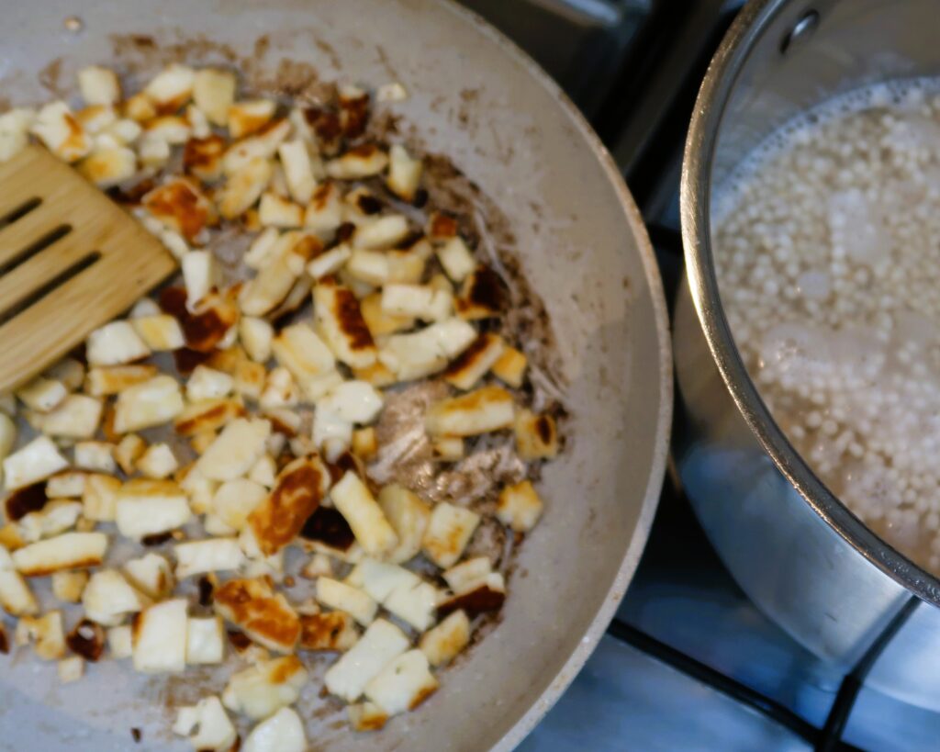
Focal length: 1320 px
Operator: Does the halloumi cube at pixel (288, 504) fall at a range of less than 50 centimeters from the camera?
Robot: yes
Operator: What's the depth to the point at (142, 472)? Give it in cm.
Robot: 36.8 centimeters
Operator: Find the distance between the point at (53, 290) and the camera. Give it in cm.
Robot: 37.8 centimeters
